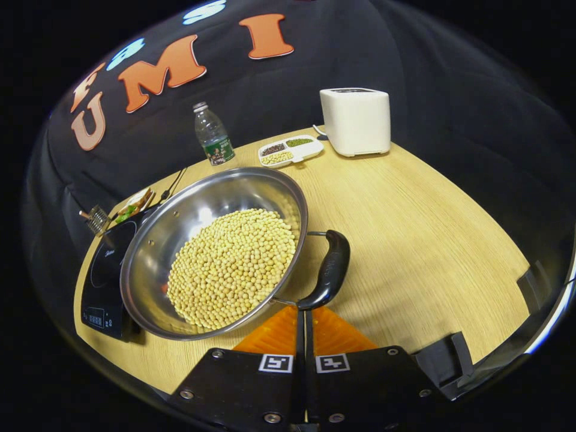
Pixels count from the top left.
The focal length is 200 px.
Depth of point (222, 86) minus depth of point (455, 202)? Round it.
29 cm
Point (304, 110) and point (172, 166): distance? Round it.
59 cm
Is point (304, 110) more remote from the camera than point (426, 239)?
yes
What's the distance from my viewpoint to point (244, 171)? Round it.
28 cm
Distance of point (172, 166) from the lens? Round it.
67 cm
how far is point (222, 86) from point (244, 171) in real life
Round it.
54 cm
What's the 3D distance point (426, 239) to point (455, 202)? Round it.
11 cm
